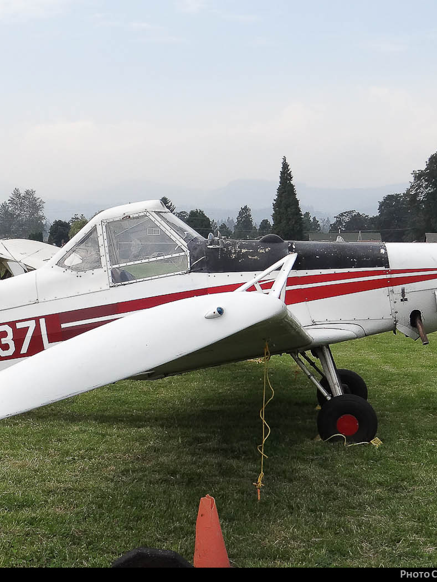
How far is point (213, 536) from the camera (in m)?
3.016
